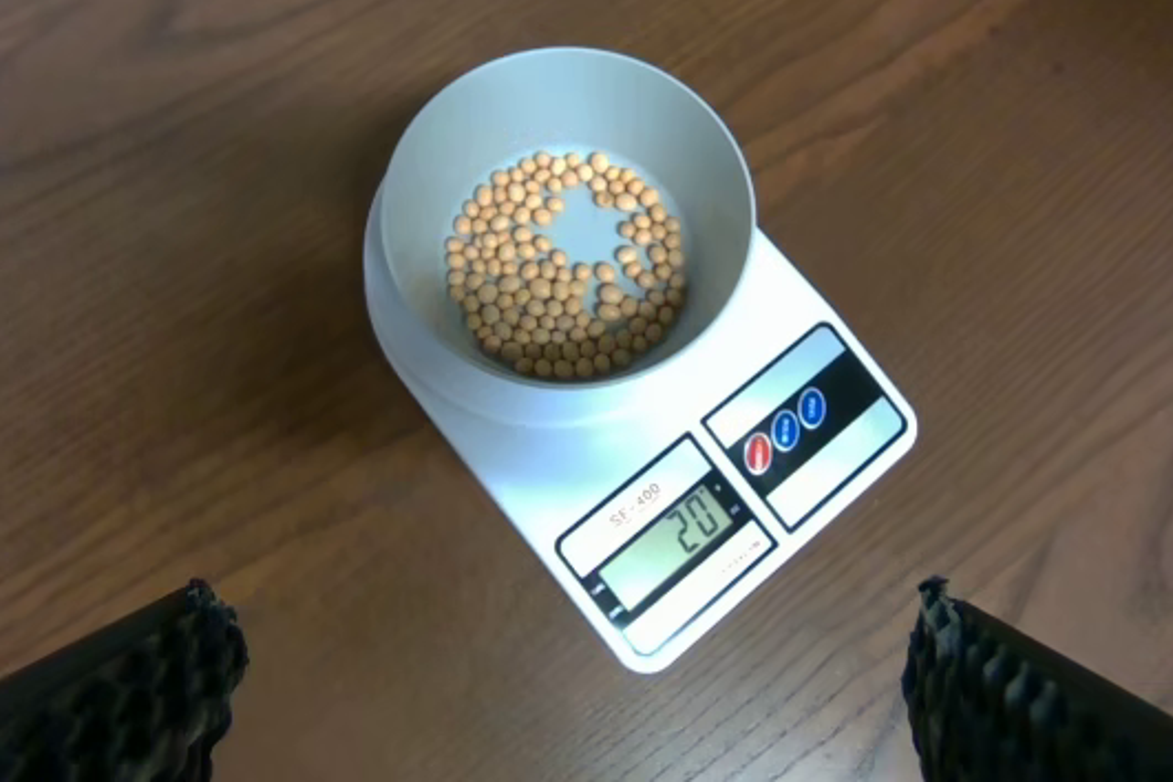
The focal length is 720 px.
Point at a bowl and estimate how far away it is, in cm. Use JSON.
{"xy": [562, 100], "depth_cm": 25.9}
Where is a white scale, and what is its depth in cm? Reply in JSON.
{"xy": [666, 495], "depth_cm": 27.1}
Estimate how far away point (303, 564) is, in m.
0.28
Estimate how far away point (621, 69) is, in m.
0.24
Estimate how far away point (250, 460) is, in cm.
28.8
